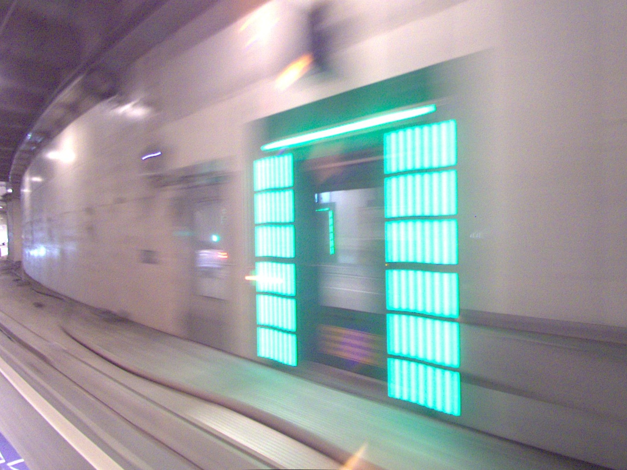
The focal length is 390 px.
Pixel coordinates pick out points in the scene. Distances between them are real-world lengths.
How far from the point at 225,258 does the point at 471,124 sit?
116 inches

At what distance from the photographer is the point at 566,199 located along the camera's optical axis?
2479mm

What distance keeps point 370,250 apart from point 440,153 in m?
1.16

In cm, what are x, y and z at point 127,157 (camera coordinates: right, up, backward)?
(-317, 129, -648)

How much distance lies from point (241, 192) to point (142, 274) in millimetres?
2805

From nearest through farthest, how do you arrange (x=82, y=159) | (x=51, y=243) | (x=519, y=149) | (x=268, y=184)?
(x=519, y=149)
(x=268, y=184)
(x=82, y=159)
(x=51, y=243)

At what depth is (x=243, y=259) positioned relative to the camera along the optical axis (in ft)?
14.5

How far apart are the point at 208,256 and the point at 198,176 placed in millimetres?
1001

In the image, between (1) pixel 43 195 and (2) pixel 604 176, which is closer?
(2) pixel 604 176

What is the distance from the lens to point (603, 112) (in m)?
2.35

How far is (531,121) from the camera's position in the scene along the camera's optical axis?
258cm

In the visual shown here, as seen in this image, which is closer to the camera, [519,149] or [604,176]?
[604,176]

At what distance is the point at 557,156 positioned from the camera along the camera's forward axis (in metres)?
2.50

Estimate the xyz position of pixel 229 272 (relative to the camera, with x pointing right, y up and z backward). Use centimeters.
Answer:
(-99, -43, -456)

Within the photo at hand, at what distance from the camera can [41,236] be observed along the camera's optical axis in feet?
38.9

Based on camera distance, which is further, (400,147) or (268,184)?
(268,184)

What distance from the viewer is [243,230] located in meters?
4.42

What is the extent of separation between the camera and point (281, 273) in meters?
4.01

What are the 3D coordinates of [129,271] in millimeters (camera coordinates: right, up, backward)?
(-3118, -597, -6477)

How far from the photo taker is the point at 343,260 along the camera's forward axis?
4040 mm

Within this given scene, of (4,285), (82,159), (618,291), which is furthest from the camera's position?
(4,285)

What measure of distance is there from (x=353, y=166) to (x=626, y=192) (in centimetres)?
214

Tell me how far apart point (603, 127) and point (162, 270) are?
5.23 metres
